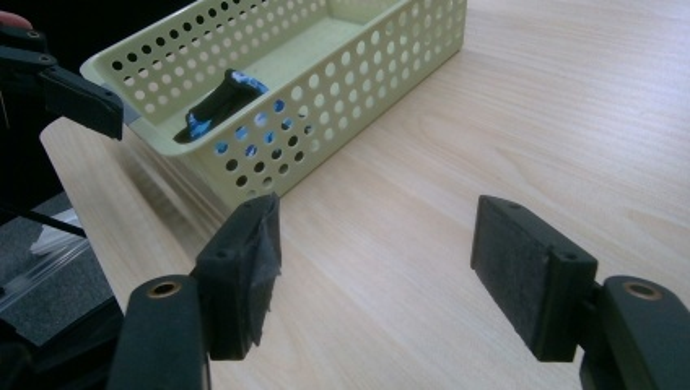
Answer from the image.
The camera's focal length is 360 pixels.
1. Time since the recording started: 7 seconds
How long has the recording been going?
7 seconds
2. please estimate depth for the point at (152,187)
about 310 mm
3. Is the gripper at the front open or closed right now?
It is open.
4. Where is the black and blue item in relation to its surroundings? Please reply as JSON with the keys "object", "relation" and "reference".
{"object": "black and blue item", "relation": "in", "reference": "basket"}
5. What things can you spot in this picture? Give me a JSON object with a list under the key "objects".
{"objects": ["basket with round holes", "black and blue item", "wooden table", "black gripper fingers"]}
